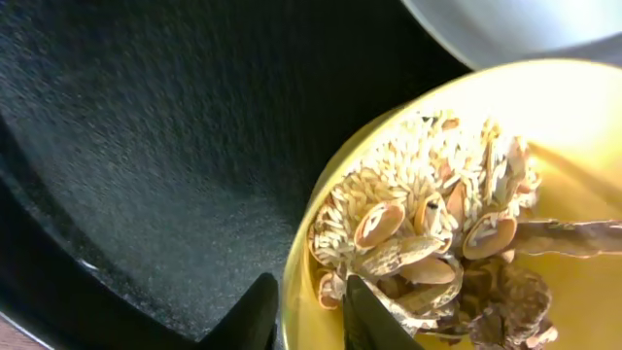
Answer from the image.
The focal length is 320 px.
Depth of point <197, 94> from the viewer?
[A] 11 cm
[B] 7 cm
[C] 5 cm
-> A
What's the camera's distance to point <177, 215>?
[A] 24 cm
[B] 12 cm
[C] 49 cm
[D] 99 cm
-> B
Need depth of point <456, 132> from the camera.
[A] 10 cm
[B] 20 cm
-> A
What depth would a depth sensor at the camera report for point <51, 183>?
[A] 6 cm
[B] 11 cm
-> B
